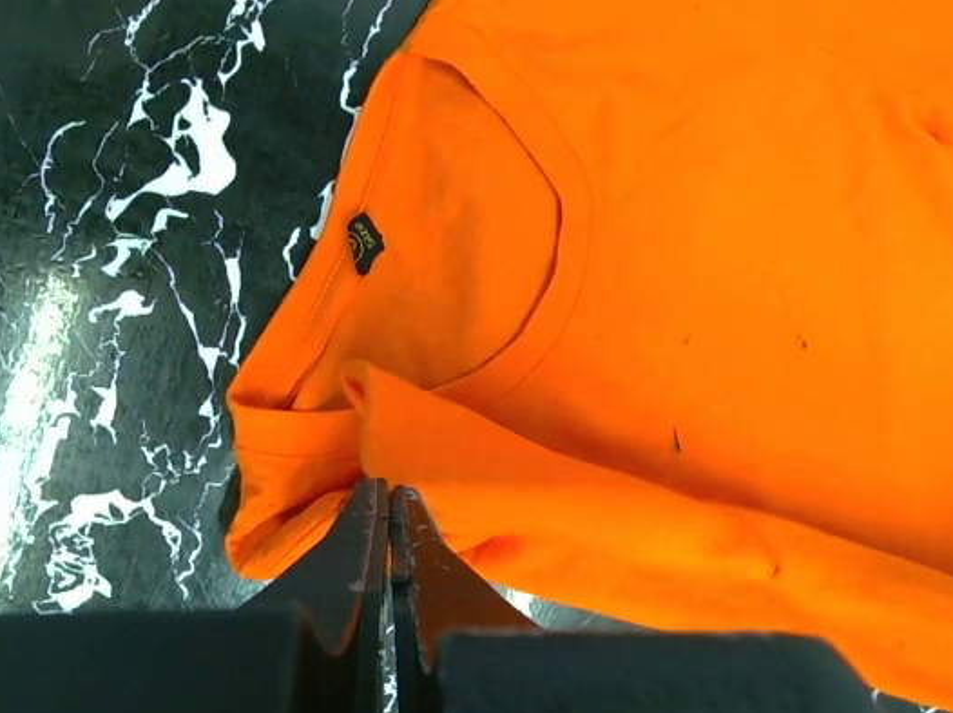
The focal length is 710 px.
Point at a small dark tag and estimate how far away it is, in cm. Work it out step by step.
Pixel: (368, 247)
Opposite edges: (359, 214), (372, 265)
Span in the image = √((372 - 359)² + (265 - 214)²) = 53 px
Actual span ≈ 1.9 cm
Depth = focal length × actual span / span in the image = 710 × 1.9 / 53 = 25.5 cm
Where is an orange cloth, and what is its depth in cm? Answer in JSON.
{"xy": [658, 333], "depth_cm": 31.4}
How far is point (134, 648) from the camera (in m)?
0.033
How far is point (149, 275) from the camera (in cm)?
25.7
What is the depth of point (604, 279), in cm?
30.2
